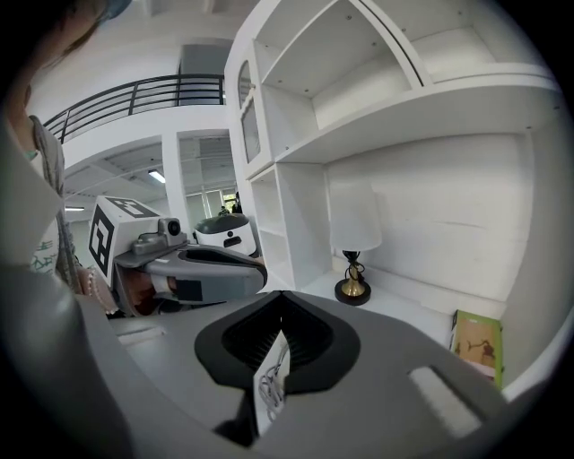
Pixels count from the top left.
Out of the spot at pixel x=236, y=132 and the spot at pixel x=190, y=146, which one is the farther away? spot at pixel x=190, y=146
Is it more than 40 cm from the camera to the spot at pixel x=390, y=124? no
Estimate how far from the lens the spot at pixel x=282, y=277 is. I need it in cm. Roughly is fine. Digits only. 63
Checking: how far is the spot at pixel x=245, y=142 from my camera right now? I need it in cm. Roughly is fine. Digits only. 56
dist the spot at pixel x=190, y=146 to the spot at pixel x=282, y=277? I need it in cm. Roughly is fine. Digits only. 302
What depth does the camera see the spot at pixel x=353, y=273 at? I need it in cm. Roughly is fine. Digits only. 41
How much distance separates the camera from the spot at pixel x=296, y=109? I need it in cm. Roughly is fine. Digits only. 43
